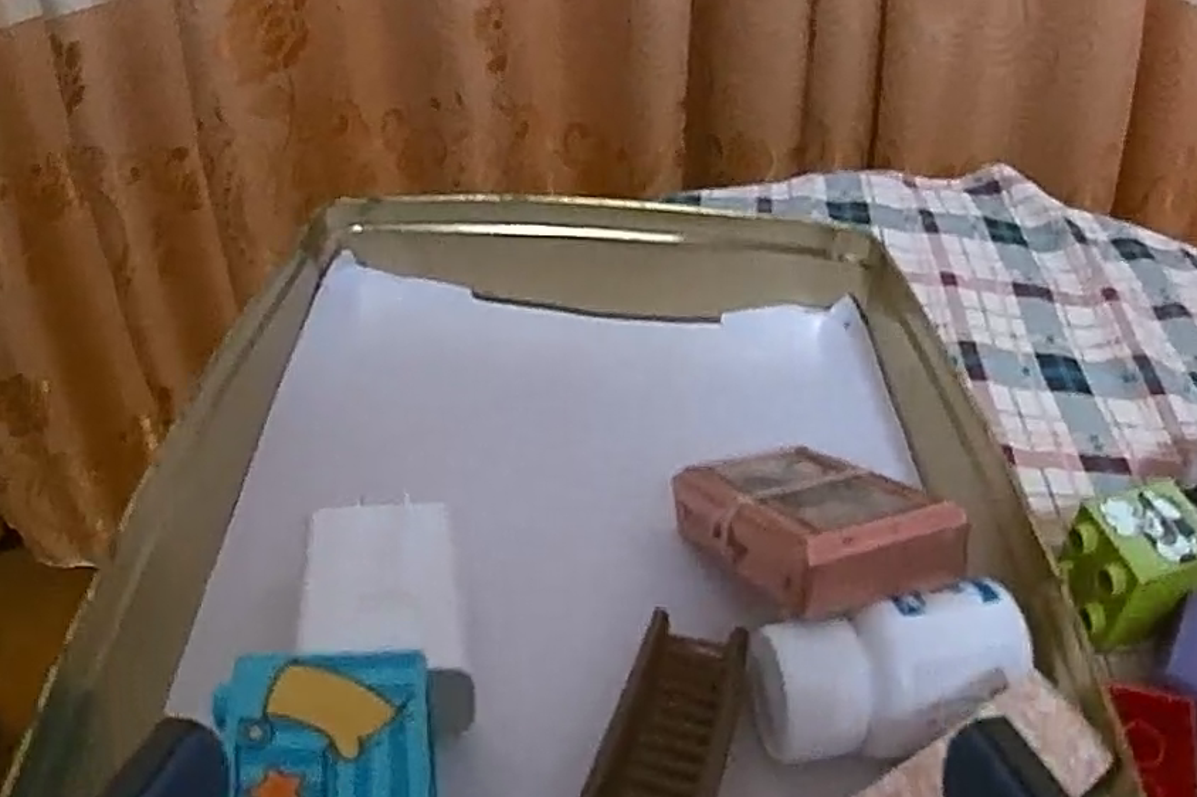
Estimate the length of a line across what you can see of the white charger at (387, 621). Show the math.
Real size ≈ 3.6 cm
Edges: (297, 631), (462, 614)
Size in the image = √((462 − 297)² + (631 − 614)²) = 166 px
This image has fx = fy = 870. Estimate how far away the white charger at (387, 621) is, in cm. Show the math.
Depth = focal length × real size / size in the image = 870 × 3.6 / 166 = 18.9 cm
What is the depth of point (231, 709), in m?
0.15
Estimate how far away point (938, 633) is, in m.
0.16
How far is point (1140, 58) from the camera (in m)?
0.49
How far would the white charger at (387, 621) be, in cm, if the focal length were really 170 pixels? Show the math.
Depth = focal length × real size / size in the image = 170 × 3.6 / 166 = 3.7 cm
